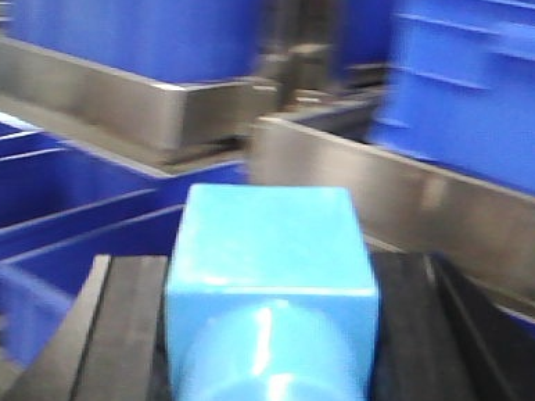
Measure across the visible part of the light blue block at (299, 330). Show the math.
Real size ≈ 3.0 cm
Opposite edges: (165, 330), (376, 330)
Size in pixels = 376 − 165 = 211 px
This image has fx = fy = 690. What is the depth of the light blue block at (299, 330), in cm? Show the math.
Depth = focal length × real size ÷ size in pixels = 690 × 3.0 ÷ 211 = 9.8 cm
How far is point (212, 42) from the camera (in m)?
0.80
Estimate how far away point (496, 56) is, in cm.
61.0
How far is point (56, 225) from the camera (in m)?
1.27
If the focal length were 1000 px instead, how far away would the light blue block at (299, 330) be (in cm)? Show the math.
Depth = focal length × real size ÷ size in pixels = 1000 × 3.0 ÷ 211 = 14.2 cm
